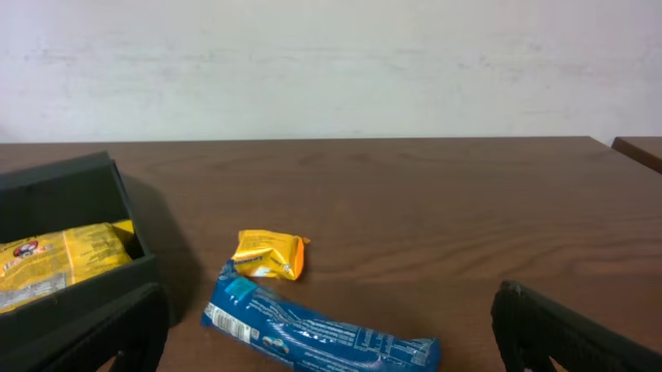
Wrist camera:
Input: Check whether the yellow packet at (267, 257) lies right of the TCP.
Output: No
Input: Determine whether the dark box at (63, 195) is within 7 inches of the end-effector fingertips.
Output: No
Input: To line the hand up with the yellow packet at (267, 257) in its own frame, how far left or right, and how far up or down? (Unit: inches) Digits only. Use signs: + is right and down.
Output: (-2.2, 4.6)
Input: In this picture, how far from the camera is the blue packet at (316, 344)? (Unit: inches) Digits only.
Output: 8.7
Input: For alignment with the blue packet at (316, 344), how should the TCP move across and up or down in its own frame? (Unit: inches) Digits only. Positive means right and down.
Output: (-0.3, 4.6)
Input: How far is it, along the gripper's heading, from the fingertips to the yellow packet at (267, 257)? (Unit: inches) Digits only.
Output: 7.1
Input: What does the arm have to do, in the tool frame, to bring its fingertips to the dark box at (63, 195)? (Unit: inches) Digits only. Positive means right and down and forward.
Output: (-10.4, 3.0, 8.7)
